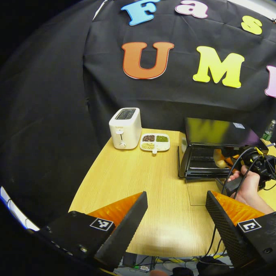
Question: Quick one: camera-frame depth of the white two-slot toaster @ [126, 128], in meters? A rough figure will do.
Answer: approx. 0.55 meters

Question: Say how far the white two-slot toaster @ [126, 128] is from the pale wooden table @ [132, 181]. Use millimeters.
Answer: approx. 241 millimeters

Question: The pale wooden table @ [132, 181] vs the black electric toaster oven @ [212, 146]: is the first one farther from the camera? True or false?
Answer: true

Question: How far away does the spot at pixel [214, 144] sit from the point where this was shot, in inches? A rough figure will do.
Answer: approx. 13 inches

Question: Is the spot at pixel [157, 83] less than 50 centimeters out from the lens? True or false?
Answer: false

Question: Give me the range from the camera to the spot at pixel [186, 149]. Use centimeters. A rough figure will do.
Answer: approx. 36 centimeters

